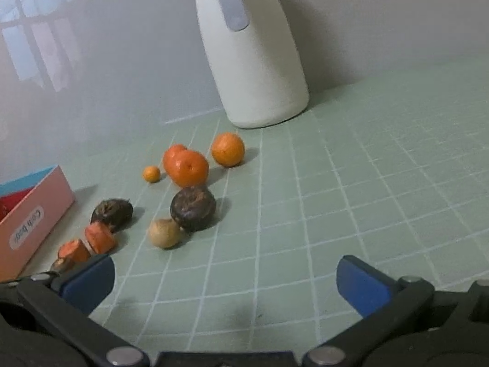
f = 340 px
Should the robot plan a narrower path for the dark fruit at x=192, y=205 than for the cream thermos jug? yes
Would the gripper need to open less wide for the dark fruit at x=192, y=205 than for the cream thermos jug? yes
